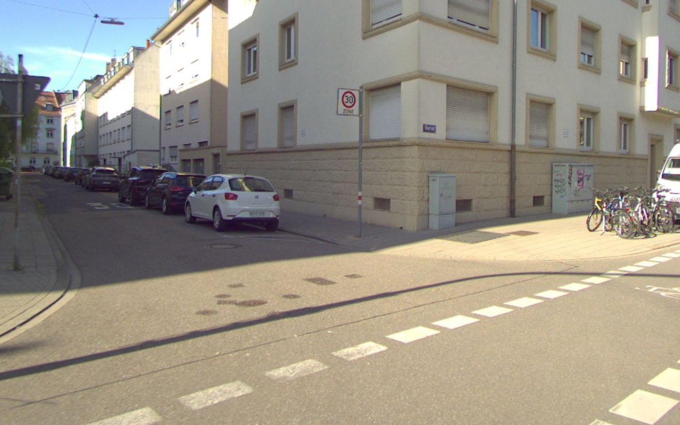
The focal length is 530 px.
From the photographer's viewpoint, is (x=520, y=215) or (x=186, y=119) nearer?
(x=520, y=215)

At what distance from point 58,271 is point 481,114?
38.1 ft

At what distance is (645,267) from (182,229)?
9816 millimetres

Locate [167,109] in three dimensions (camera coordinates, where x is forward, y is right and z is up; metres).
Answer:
(42.55, -14.15, 8.14)

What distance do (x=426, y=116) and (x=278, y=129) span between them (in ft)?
26.1

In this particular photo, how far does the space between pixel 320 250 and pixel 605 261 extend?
4973 mm

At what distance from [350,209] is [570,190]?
7.41 metres

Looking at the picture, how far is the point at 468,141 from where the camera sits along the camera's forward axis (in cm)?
1458

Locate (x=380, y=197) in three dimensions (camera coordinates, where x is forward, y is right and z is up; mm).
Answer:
(14766, 1118, 418)

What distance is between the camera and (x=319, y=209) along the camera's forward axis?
17.6 meters

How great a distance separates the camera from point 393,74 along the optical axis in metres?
13.9

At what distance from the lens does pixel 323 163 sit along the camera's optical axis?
677 inches

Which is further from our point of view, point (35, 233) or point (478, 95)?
point (478, 95)

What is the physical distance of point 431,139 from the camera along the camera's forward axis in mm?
13493

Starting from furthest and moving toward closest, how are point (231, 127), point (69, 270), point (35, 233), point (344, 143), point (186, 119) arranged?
point (186, 119), point (231, 127), point (344, 143), point (35, 233), point (69, 270)

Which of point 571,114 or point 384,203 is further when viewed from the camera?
point 571,114

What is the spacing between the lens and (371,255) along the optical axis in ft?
32.4

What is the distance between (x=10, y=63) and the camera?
72631 millimetres

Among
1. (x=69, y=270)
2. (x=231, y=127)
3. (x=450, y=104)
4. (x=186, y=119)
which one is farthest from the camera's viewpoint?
(x=186, y=119)

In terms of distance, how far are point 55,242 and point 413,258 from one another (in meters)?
7.70

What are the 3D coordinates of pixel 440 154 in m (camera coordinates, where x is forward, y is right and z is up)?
(13.86, 2.60, 1.45)

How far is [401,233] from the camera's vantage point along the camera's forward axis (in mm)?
12696

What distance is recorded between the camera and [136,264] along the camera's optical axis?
341 inches
